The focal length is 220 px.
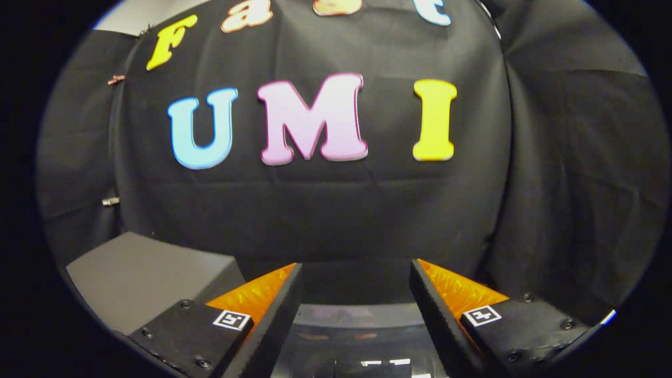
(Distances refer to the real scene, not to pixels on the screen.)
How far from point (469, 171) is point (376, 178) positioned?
1.157 feet

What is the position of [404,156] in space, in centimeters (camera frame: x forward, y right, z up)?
(68.8, 22.3, 12.2)

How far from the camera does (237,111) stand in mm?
665

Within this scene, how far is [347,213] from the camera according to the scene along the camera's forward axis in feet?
2.448

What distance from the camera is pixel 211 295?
23.7cm

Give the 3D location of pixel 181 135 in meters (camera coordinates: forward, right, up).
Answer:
(0.682, -0.618, 0.230)

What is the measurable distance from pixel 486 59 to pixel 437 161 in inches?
21.54

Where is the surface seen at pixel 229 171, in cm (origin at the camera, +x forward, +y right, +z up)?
(72.2, -38.4, 6.6)

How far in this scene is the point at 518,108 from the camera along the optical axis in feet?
1.844

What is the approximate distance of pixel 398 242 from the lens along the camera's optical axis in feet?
2.520

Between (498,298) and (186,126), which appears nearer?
(498,298)

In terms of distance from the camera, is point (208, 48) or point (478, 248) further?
point (478, 248)

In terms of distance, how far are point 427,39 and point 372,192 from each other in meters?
0.678

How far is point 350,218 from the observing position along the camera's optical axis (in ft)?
2.462

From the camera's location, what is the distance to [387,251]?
77.9 cm

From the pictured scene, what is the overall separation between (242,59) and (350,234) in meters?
0.834

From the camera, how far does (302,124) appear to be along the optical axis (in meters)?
0.674

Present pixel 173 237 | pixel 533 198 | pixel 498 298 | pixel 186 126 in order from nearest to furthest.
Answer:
1. pixel 498 298
2. pixel 533 198
3. pixel 186 126
4. pixel 173 237

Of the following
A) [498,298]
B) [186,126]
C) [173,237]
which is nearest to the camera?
[498,298]

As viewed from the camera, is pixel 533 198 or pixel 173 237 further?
pixel 173 237

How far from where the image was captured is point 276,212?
29.75 inches

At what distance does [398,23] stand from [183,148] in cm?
97.5

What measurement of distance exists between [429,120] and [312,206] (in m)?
0.517
